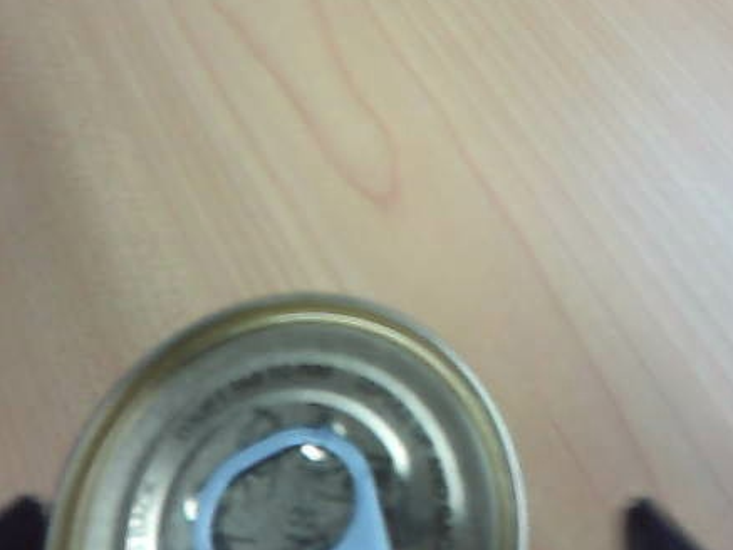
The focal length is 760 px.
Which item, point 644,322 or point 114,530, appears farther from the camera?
point 644,322

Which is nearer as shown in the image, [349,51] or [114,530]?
[114,530]

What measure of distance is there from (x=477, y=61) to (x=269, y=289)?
8.5 cm

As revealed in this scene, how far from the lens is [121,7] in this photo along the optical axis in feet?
0.749

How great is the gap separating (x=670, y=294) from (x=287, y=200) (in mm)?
96

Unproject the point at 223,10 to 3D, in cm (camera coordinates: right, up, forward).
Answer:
(-4.2, 7.8, 22.4)

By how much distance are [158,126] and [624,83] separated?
12.6 cm

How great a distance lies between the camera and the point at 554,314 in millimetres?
175

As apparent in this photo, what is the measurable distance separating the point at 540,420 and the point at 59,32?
0.574 ft

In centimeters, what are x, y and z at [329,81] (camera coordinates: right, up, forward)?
(-1.0, 5.4, 20.9)

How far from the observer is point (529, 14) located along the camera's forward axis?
8.27 inches

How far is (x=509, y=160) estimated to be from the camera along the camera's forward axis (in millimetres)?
192

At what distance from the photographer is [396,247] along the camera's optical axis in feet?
0.612

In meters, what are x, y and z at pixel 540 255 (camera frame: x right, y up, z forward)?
(0.042, 0.005, 0.181)

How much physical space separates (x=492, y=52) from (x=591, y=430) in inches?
4.12

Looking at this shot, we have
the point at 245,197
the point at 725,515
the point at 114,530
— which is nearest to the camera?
the point at 114,530

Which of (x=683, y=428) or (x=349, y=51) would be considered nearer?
(x=683, y=428)

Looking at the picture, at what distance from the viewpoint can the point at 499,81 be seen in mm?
202

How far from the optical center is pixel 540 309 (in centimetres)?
17.6

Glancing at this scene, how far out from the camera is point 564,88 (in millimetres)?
199

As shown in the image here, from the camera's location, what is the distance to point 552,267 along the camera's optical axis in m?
0.179

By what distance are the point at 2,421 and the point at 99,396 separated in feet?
0.074

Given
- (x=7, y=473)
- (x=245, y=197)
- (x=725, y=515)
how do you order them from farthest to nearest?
(x=245, y=197), (x=7, y=473), (x=725, y=515)
